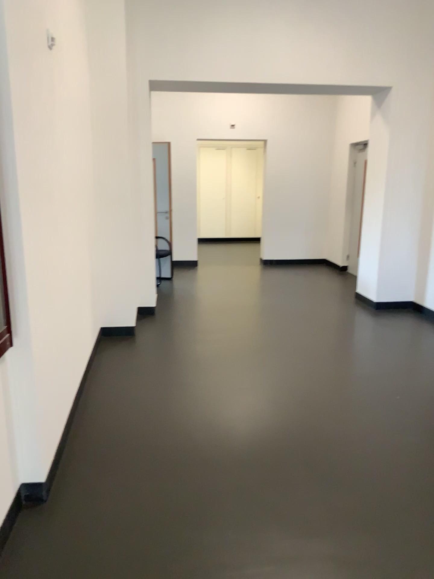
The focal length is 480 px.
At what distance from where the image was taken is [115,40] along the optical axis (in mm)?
3998

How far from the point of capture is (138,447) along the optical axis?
268 centimetres

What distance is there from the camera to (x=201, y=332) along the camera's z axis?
15.3 feet

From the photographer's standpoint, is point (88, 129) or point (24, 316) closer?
point (24, 316)

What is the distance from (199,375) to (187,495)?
1412mm

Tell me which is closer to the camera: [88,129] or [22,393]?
[22,393]

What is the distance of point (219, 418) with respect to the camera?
301 cm

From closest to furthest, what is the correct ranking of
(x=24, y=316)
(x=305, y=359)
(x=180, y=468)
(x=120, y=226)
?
(x=24, y=316)
(x=180, y=468)
(x=305, y=359)
(x=120, y=226)

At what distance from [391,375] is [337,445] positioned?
3.98ft

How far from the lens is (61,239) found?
2.84 metres

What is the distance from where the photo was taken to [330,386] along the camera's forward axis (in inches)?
137

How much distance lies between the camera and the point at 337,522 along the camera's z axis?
2.12 metres

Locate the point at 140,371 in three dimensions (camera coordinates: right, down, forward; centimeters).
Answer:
(-61, 65, 374)

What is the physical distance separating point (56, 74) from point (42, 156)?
25.9 inches

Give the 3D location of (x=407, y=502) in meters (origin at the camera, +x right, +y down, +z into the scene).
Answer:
(0.89, 1.00, 2.25)

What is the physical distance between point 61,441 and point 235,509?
107 centimetres

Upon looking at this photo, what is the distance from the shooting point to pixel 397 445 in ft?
8.94

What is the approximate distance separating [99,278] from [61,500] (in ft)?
7.70

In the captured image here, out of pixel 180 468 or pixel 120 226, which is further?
pixel 120 226

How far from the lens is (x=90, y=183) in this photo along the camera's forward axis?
413 cm

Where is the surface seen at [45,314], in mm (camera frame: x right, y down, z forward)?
(-852, 131, 2369)

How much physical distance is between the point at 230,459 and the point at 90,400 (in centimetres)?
115

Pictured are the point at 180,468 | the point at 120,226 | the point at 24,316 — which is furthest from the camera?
the point at 120,226
